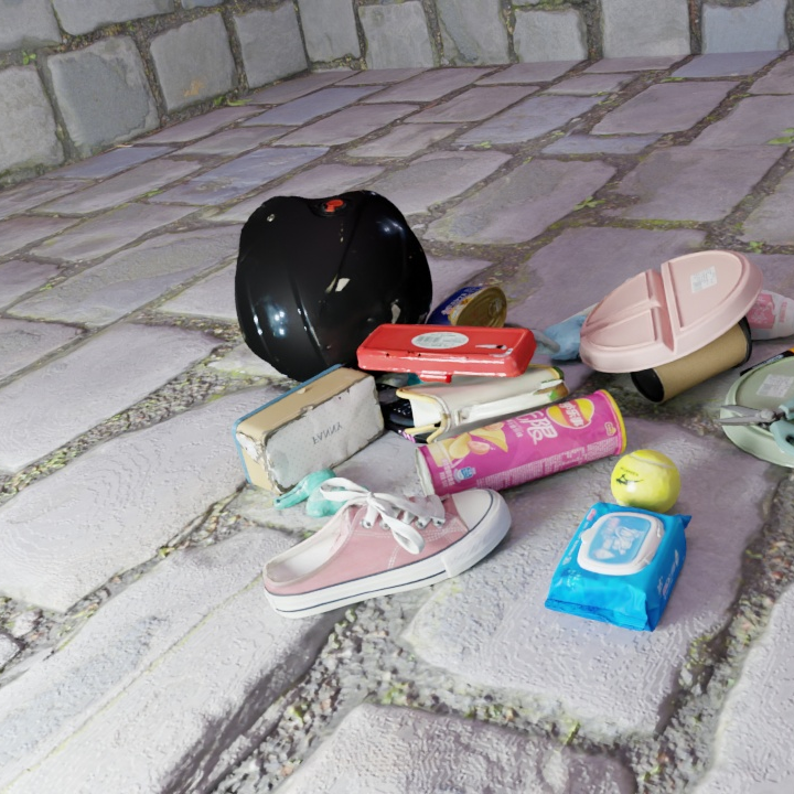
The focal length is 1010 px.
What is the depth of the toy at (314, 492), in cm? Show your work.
Opposite edges: (277, 509), (330, 469)
Real size ≈ 7.0 cm
Apparent size = √((330 − 277)² + (509 − 469)²) = 66 px
Distance from the camera = focal length × real size / apparent size = 1010 × 7.0 / 66 = 107.1 cm
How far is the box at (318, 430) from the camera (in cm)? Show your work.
Opposite edges: (240, 462), (376, 390)
Real size ≈ 17.4 cm
Apparent size = √((376 − 240)² + (462 − 390)²) = 154 px
Distance from the camera = focal length × real size / apparent size = 1010 × 17.4 / 154 = 114.1 cm
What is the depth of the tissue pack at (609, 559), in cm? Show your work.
Opposite edges: (562, 553), (677, 581)
Real size ≈ 10.3 cm
Apparent size = √((677 − 562)² + (581 − 553)²) = 118 px
Distance from the camera = focal length × real size / apparent size = 1010 × 10.3 / 118 = 88.2 cm
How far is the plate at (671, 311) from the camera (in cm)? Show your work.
Opposite edges: (579, 355), (758, 267)
Real size ≈ 23.2 cm
Apparent size = √((758 − 579)² + (355 − 267)²) = 199 px
Distance from the camera = focal length × real size / apparent size = 1010 × 23.2 / 199 = 117.7 cm
